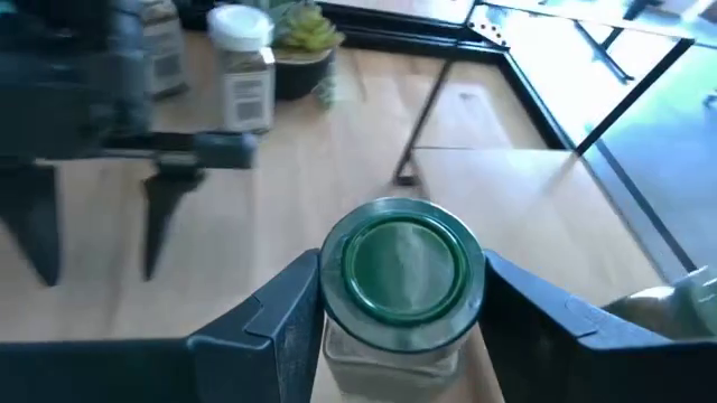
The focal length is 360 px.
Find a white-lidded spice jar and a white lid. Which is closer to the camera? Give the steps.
White-lidded spice jar: at (165, 67), depth ≈ 33.0 cm
White lid: at (240, 24), depth ≈ 27.1 cm
Comparison: 27.1 < 33.0
Closer to the camera: white lid
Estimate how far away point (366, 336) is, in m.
0.080
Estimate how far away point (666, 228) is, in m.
1.653
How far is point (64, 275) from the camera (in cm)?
24.1
